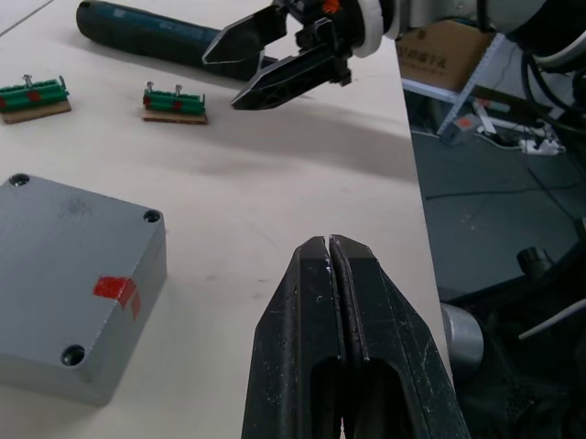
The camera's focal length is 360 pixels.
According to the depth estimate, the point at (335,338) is 6.1 cm from the camera.
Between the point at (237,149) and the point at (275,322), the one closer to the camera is the point at (275,322).
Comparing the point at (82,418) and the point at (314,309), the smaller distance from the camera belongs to the point at (314,309).
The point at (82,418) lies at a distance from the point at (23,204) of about 9.6 cm.
